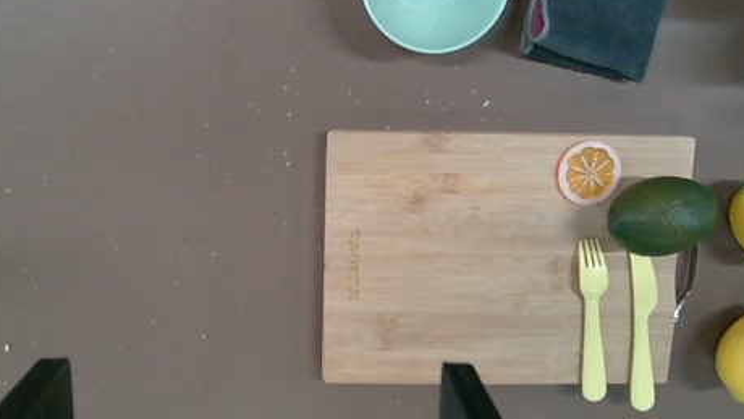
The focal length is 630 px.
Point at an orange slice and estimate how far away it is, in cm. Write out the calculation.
Location: (587, 167)
Edge pixels: (557, 173), (620, 173)
Apparent size = 620 - 557 = 63 px
True size ~ 5.6 cm
Distance = focal length * true size / apparent size = 630 * 5.6 / 63 = 56.0 cm
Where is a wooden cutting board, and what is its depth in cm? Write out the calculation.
Location: (452, 232)
Edge pixels: (506, 383), (510, 135)
Apparent size = sqrt((510 - 506)**2 + (383 - 135)**2) = 248 px
True size ~ 23.5 cm
Distance = focal length * true size / apparent size = 630 * 23.5 / 248 = 59.7 cm
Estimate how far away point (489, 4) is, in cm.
50.3
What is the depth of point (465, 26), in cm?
51.1
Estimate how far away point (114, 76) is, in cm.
55.5
